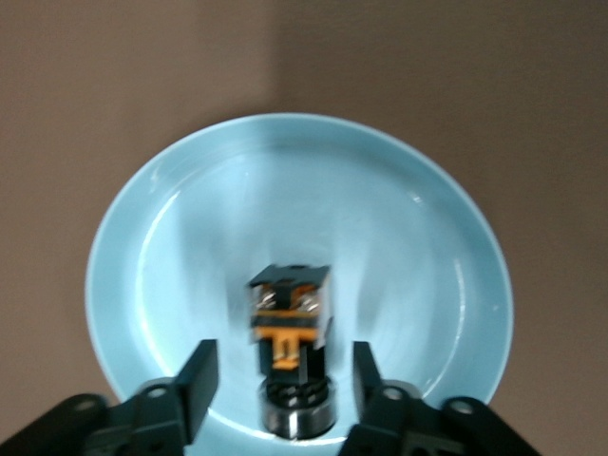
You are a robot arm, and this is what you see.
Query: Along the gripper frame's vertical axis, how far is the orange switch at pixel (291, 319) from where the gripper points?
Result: up: 3.1 centimetres
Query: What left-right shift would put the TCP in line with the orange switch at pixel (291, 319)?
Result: right: 0.4 centimetres
